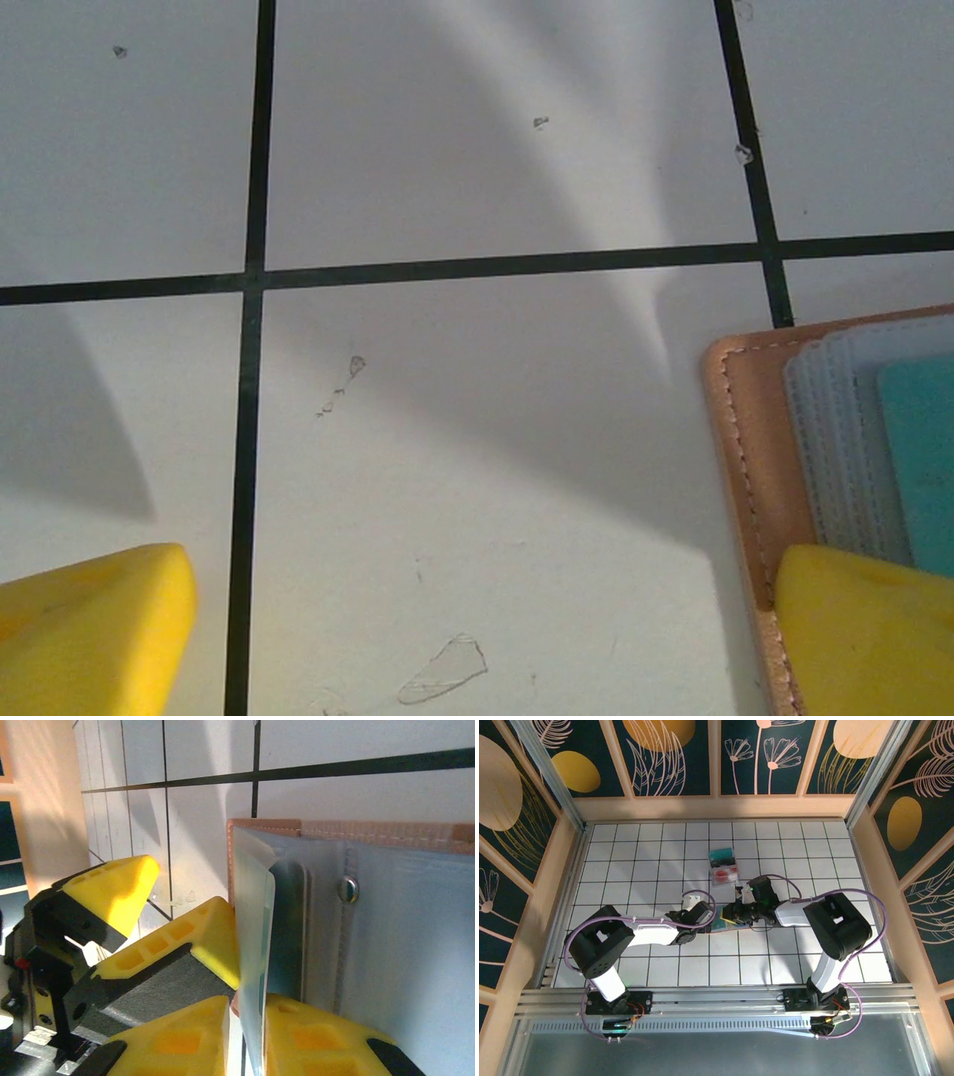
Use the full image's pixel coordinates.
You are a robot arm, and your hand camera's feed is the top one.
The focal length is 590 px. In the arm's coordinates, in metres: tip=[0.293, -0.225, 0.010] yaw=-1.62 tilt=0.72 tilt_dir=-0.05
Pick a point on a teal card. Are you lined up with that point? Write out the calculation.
Teal card: pixel (921, 463)
Where the gripper would land if lowered straight down: (482, 572)
Error right in the picture ~ 0.068 m
Error up in the picture ~ 0.016 m
Picture right, in the arm's axes = (cos(yaw), sin(yaw)) = (cos(-1.62), sin(-1.62)) = (-0.049, -0.999)
Picture up, in the arm's axes = (-sin(yaw), cos(yaw)) = (0.999, -0.049)
Move = error right * picture right + error up * picture up = 0.068 * (-0.049, -0.999) + 0.016 * (0.999, -0.049) = (0.013, -0.069) m
Goal = tip + move = (0.293, -0.225) + (0.013, -0.069) = (0.306, -0.294) m
Distance to move = sqrt(0.013**2 + (-0.069)**2) = 0.070 m
Lined up (within 0.02 m)? 0.070 >= 0.02, so no
